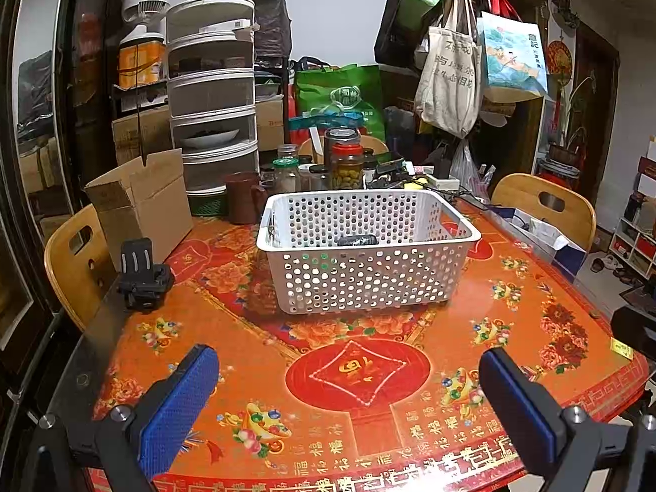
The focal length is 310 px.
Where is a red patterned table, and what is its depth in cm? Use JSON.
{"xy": [367, 382], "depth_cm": 34.9}
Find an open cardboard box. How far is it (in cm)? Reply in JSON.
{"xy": [144, 200], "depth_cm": 47.2}
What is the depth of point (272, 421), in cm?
29.7
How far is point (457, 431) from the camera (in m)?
0.287
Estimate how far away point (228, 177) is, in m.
0.694
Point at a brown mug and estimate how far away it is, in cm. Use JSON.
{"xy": [243, 198], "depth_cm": 68.3}
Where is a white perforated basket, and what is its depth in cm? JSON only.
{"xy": [365, 271], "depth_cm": 39.7}
